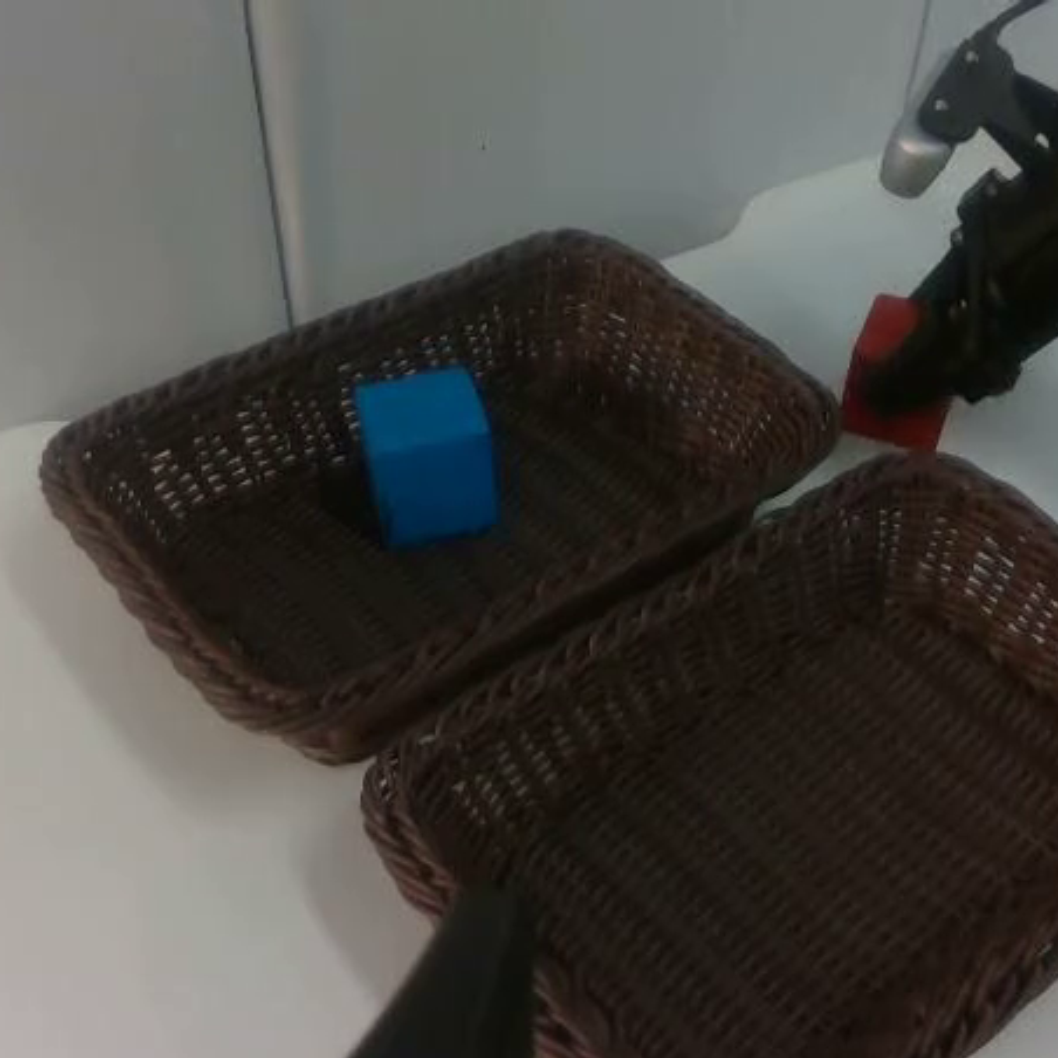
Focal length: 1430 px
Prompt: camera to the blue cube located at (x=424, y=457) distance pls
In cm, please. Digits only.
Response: 57.6

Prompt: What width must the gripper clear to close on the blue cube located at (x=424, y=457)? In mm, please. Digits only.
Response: 51

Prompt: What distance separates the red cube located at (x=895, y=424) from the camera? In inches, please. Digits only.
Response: 26.5

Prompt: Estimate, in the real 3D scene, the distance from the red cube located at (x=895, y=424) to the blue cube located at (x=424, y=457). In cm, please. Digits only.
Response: 23.3

